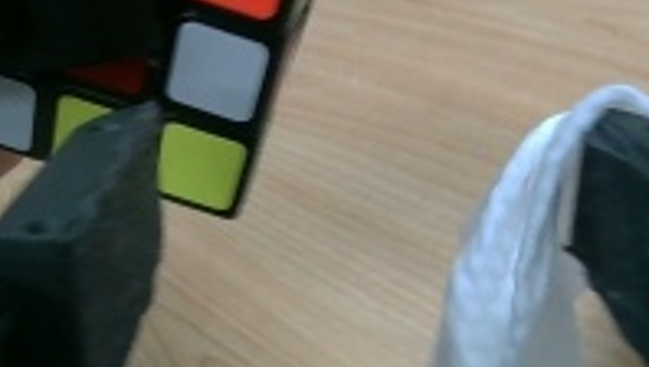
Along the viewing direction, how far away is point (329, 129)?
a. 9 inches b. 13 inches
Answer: b
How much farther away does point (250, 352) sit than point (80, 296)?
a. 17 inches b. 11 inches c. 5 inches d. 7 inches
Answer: d
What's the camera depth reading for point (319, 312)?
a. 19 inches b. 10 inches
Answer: b
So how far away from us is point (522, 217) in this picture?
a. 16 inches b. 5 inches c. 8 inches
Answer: b
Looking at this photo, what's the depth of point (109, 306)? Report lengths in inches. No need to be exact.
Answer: 3 inches
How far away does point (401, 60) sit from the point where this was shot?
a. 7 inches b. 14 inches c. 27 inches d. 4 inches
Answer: b
